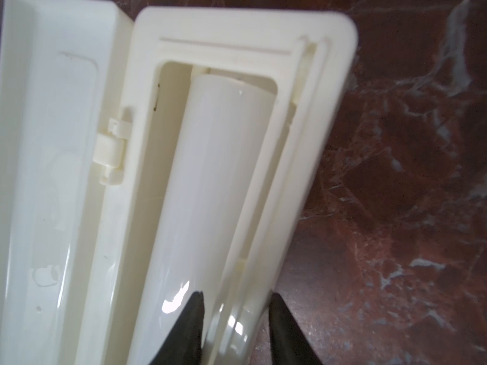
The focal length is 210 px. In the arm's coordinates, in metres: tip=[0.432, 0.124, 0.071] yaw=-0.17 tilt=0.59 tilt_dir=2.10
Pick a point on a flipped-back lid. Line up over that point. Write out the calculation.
Flipped-back lid: at (43, 158)
Going straight down, the gripper lands at: (235, 300)
Gap right in the picture ≈ -0.104 m
Gap up in the picture ≈ 0.062 m
Picture right, in the arm's axes = (cos(yaw), sin(yaw)) = (cos(-0.17), sin(-0.17)) = (0.986, -0.169)
Picture up, in the arm's axes = (-sin(yaw), cos(yaw)) = (0.169, 0.986)
Move = gap right · picture right + gap up · picture up = -0.104 · (0.986, -0.169) + 0.062 · (0.169, 0.986) = (-0.092, 0.079) m
Target = tip + move = (0.432, 0.124) + (-0.092, 0.079) = (0.340, 0.203) m
Distance to move = √((-0.092)² + 0.079²) = 0.121 m
Lined up already (within 0.02 m)? 0.121 ≥ 0.02, so no
